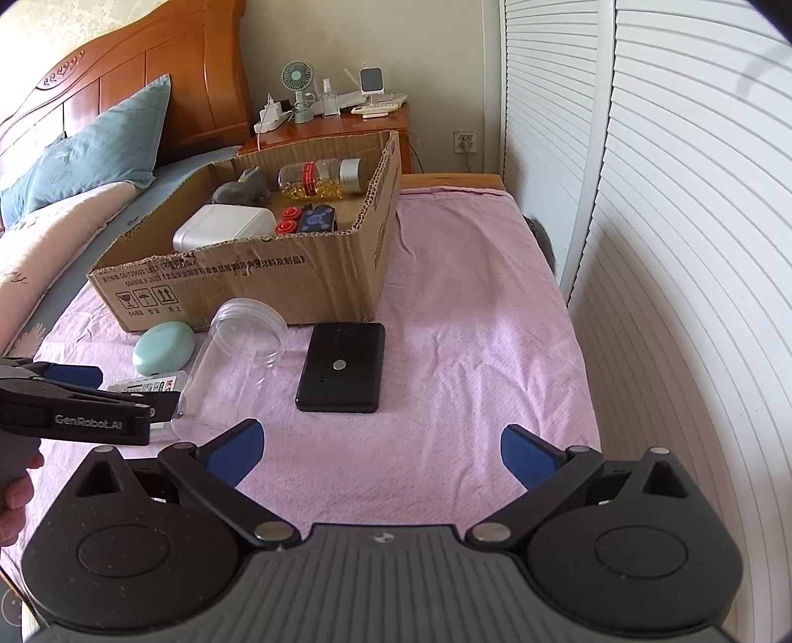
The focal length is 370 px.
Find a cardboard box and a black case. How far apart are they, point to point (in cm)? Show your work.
Cardboard box: pixel (315, 277), depth ≈ 23.0 cm
Black case: pixel (331, 387), depth ≈ 22.2 cm
Gap across the image ≈ 7.0 cm
Depth gap = 23.0 - 22.2 = 0.8 cm
Total distance = √(gap across the image² + depth gap²) = √(7.0² + 0.8²) = 7.0 cm
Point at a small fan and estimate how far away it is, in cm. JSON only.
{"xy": [298, 74], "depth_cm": 89.0}
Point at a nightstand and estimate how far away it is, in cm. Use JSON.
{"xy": [347, 123], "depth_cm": 89.6}
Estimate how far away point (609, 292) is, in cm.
48.6
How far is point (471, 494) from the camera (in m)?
0.172
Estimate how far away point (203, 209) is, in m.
0.313
